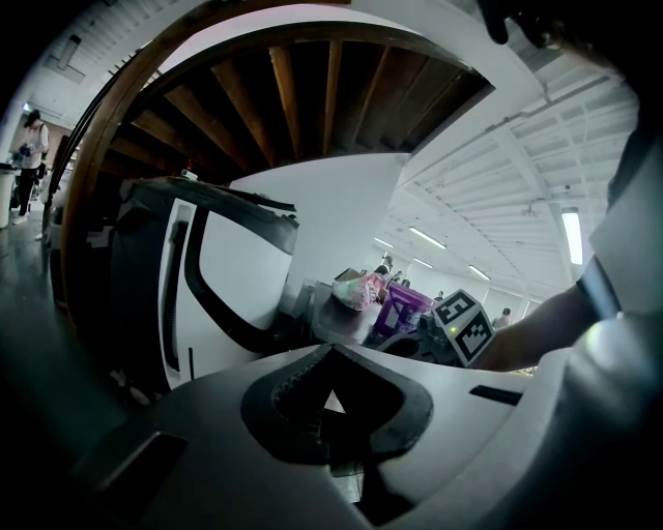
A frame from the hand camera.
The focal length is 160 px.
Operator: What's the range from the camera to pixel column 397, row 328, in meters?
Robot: 0.467
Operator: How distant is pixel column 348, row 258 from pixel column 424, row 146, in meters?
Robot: 1.482
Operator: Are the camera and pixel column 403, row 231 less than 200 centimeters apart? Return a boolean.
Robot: False
